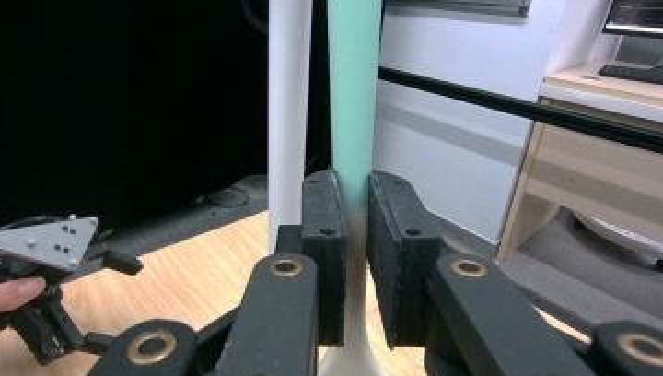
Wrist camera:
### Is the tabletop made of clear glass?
No, the tabletop has a light wood look.

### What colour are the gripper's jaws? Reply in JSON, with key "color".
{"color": "black"}

### Which is farther away in this picture, the white pole at (290, 96) or the spot at pixel (522, 32)? Answer in a sentence.
The farther one is the spot at pixel (522, 32).

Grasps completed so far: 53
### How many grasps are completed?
53 grasps

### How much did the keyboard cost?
I can't tell the keyboard's price from the photo.

